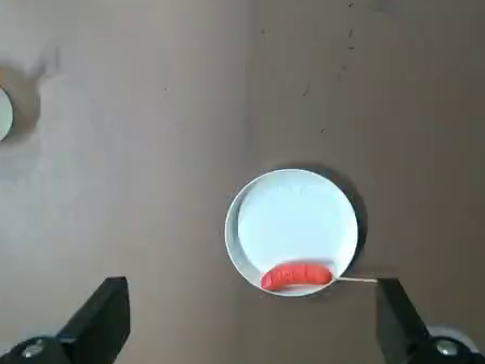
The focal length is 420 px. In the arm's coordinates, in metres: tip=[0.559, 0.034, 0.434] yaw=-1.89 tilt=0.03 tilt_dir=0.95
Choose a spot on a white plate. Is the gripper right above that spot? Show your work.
White plate: pixel (290, 215)
Going straight down, the gripper lands at: (282, 141)
Gap right in the image ≈ 0.010 m
Gap up in the image ≈ -0.104 m
Image right, in the arm's axes = (cos(yaw), sin(yaw)) = (cos(-1.89), sin(-1.89)) = (-0.314, -0.949)
Image up, in the arm's axes = (-sin(yaw), cos(yaw)) = (0.949, -0.314)
Move = gap right × image right + gap up × image up = 0.010 × (-0.314, -0.949) + (-0.104) × (0.949, -0.314) = (-0.102, 0.023) m
Target = tip + move = (0.559, 0.034) + (-0.102, 0.023) = (0.457, 0.057) m
Length of the move = √((-0.102)² + 0.023²) = 0.105 m
Lined up (within 0.02 m)? 0.105 ≥ 0.02, so no
